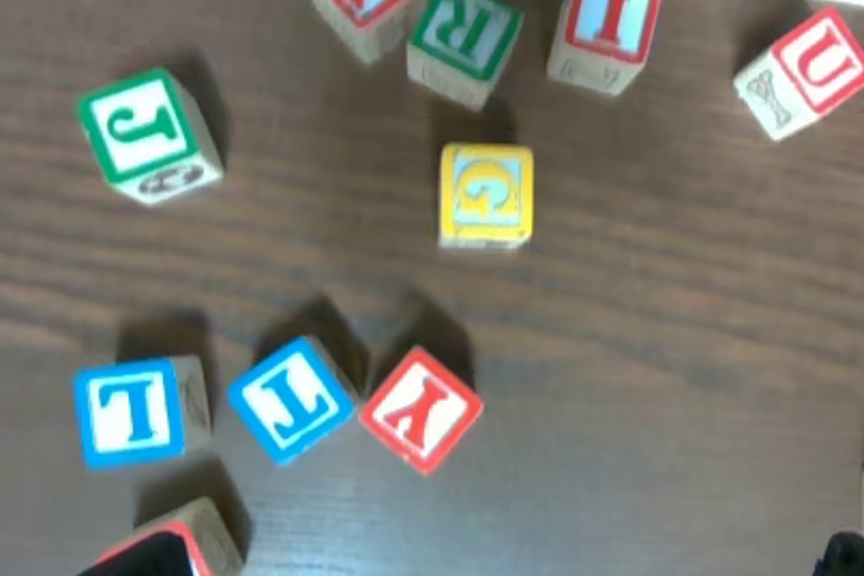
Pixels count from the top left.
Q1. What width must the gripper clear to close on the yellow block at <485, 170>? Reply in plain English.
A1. The real width of the yellow block at <485, 170> is roughly 1.2 inches.

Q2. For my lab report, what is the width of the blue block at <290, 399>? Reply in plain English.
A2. To fit around the blue block at <290, 399>, the fingers should spread 1.3 inches.

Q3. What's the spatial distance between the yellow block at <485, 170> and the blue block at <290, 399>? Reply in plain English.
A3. The direct distance between the yellow block at <485, 170> and the blue block at <290, 399> works out to 3.8 inches.

